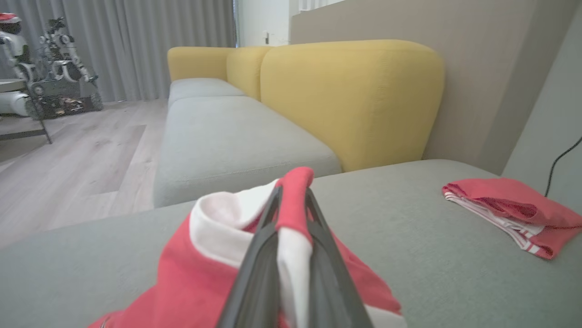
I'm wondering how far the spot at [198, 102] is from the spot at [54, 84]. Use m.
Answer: around 2.344 meters
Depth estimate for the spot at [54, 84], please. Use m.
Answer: around 2.251 meters
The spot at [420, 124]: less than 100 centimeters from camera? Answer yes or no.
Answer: yes
